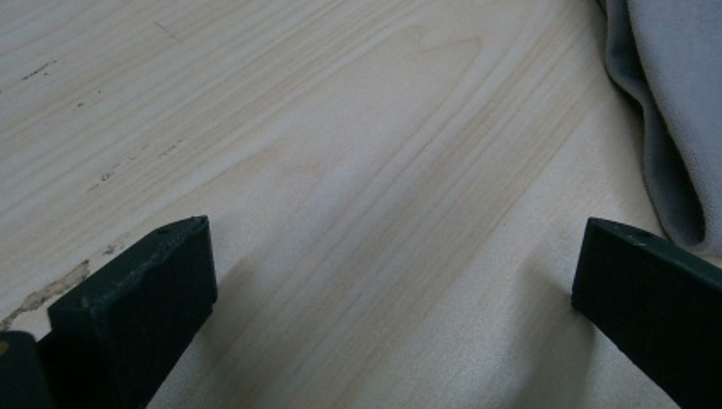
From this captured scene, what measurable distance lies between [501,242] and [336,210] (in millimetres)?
49

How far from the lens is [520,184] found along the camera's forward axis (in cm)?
11.5

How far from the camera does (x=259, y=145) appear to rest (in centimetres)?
12.2

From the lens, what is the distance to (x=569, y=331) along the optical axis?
0.10m

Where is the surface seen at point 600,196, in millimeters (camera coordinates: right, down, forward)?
(74, -2, 113)

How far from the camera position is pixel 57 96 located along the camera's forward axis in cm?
13.1

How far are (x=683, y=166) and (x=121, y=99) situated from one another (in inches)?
7.30

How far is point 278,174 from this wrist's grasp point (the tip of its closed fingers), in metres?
0.04

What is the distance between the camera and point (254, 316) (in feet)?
0.32

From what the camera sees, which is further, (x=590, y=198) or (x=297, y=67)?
(x=297, y=67)

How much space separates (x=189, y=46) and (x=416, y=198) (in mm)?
106

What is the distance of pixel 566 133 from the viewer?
4.87 inches

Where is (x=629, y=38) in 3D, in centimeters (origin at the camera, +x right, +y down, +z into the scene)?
(9.7, -6.0, 13.3)

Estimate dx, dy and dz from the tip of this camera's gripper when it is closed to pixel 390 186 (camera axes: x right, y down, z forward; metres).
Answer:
(0.000, -0.013, 0.002)

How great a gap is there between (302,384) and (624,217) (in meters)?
0.10

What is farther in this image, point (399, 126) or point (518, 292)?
point (399, 126)

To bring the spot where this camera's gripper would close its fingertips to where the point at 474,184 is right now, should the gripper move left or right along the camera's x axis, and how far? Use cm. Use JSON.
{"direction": "right", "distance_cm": 2.6}

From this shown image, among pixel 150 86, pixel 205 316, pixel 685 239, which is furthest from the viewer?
pixel 150 86

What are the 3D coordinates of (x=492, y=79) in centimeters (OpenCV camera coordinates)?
(4.8, -4.6, 13.4)

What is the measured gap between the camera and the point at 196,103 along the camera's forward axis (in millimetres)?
129

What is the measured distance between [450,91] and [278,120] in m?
0.06

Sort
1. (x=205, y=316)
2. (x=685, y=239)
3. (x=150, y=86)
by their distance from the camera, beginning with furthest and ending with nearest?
(x=150, y=86) → (x=685, y=239) → (x=205, y=316)

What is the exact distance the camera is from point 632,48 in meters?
0.13

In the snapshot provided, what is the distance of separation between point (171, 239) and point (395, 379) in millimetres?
62

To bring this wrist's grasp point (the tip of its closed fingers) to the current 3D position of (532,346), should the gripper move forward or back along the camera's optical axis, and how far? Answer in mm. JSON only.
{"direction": "back", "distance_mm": 19}

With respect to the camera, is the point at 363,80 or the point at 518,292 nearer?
the point at 518,292

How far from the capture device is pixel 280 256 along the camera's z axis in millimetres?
106
